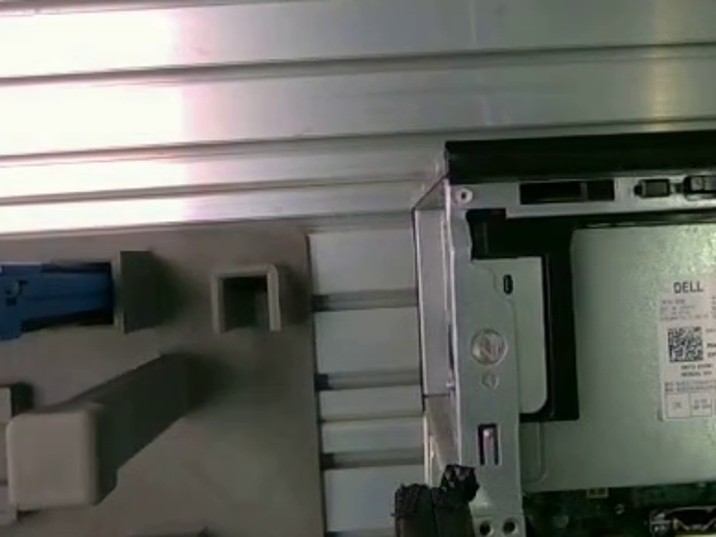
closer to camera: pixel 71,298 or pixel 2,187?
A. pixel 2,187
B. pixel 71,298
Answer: B.
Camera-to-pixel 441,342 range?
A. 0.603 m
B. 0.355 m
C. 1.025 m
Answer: B.
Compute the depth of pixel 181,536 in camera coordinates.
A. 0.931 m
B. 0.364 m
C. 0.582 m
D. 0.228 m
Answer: B.
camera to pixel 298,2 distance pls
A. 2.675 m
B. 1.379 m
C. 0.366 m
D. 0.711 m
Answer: C.
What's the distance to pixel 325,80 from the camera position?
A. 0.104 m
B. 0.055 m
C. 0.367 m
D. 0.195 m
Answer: C.
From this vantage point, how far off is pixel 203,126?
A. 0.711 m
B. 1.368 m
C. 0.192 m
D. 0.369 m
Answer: D.
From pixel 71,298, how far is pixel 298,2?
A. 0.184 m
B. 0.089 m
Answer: A.
